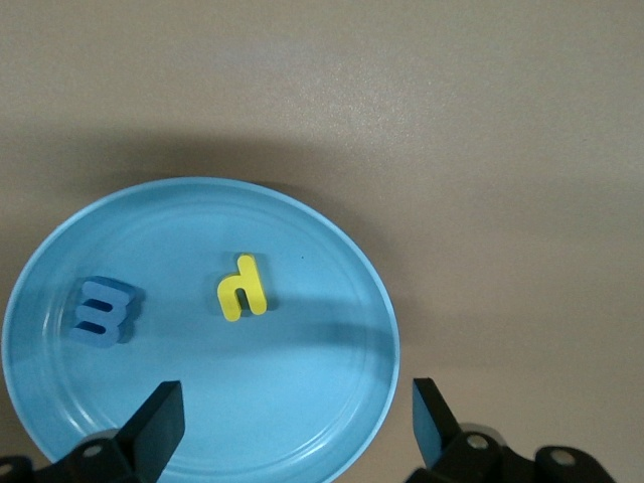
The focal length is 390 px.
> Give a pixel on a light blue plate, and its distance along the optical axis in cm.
(387, 322), 20.4 centimetres
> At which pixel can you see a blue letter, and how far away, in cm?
(103, 312), 19.9 centimetres
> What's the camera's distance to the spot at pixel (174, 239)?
20.1 centimetres
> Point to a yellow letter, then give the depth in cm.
(242, 287), 20.4 centimetres
